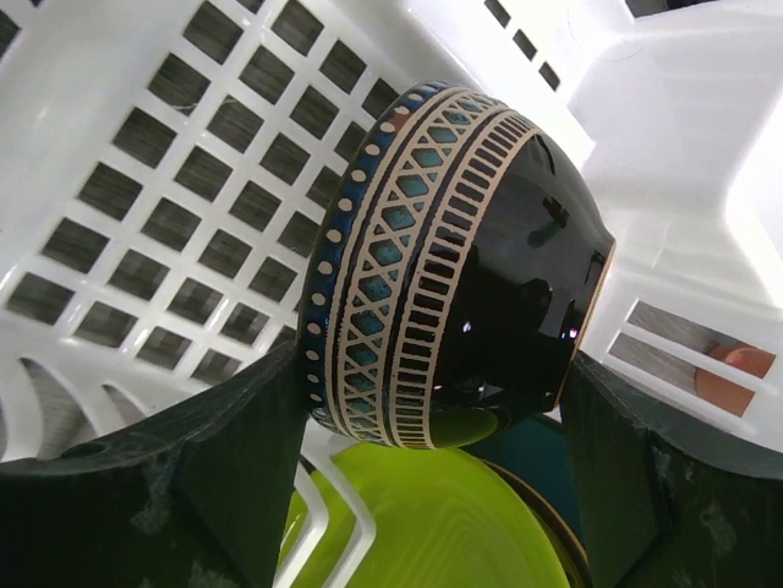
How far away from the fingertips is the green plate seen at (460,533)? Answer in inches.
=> Approximately 3.6 inches.
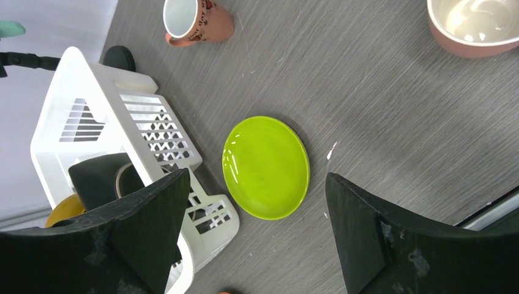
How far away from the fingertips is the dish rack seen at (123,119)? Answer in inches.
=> Approximately 11.4 inches.
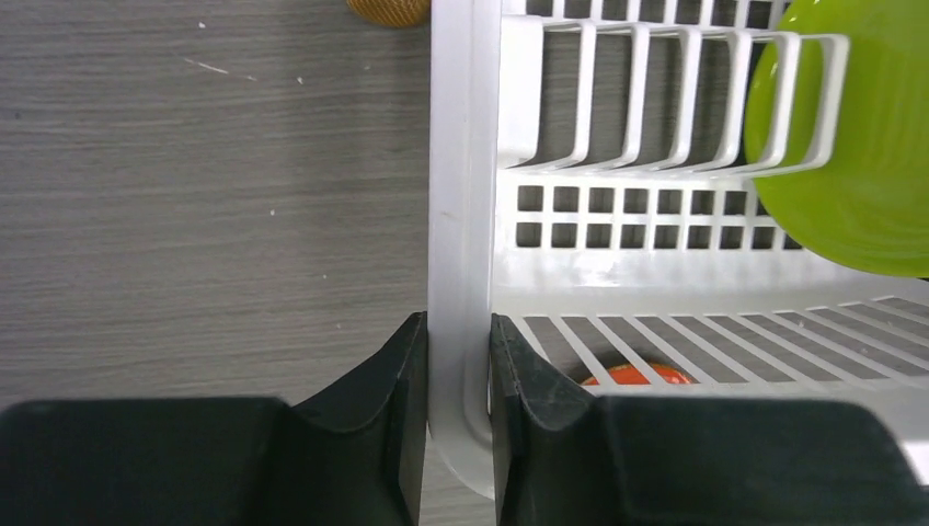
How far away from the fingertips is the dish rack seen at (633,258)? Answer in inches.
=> Approximately 6.3 inches.
